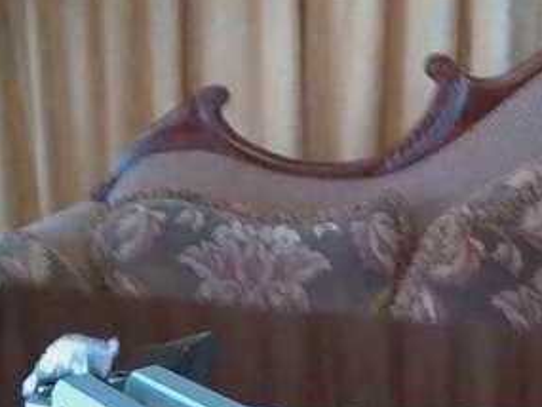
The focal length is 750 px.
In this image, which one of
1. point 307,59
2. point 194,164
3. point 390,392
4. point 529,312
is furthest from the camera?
point 307,59

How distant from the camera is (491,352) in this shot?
1.663ft

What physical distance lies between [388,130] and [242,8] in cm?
60.2

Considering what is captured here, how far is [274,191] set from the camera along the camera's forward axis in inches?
70.34

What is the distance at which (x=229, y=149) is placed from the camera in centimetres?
186.9

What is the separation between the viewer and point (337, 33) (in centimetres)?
227.8

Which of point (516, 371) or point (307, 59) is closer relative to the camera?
point (516, 371)

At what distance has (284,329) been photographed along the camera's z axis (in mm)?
564

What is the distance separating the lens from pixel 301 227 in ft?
5.36

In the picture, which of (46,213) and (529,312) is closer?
(529,312)

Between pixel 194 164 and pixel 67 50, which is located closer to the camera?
pixel 194 164

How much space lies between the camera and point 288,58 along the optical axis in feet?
7.54

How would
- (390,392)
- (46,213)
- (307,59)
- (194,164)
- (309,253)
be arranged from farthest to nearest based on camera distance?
(46,213), (307,59), (194,164), (309,253), (390,392)

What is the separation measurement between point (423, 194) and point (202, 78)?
1024 mm

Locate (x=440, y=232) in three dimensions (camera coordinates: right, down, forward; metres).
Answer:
(0.341, 0.059, 1.475)

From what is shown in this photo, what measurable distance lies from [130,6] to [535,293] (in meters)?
1.66

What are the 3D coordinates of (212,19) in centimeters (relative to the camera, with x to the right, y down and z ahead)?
(-18.4, -58.7, 238.9)

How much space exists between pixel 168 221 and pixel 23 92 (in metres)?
1.22

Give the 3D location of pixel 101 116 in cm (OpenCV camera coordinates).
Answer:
(-56.7, -29.6, 259.1)

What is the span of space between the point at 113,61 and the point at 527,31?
1.34 metres

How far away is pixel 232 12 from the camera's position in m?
2.36

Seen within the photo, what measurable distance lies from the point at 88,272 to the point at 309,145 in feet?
3.06

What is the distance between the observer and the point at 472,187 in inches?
64.25
